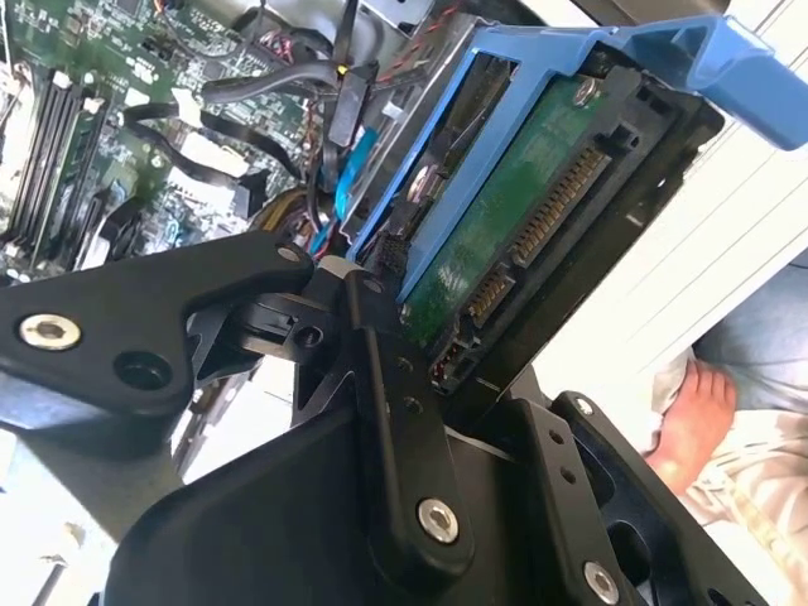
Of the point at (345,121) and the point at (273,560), the point at (273,560) is higher.
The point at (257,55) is 0 centimeters above the work surface.
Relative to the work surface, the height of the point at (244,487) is 32 centimeters.
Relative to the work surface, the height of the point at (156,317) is 30 centimeters.
